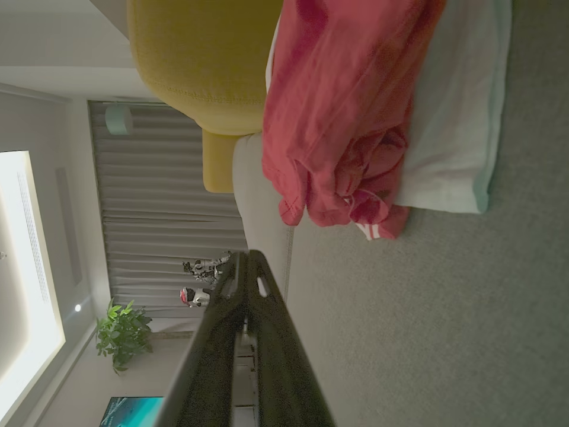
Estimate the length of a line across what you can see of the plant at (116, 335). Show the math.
True size ≈ 69.7 cm
Endpoints: (97, 350), (145, 315)
Size in the image = √((145 − 97)² + (350 − 315)²) = 59 px
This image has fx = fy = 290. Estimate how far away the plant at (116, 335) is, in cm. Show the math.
Depth = focal length × true size / size in the image = 290 × 69.7 / 59 = 342.6 cm
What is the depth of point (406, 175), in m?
0.167
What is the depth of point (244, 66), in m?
0.512
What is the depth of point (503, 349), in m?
0.124
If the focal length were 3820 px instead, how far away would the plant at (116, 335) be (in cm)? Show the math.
Depth = focal length × true size / size in the image = 3820 × 69.7 / 59 = 4512.8 cm
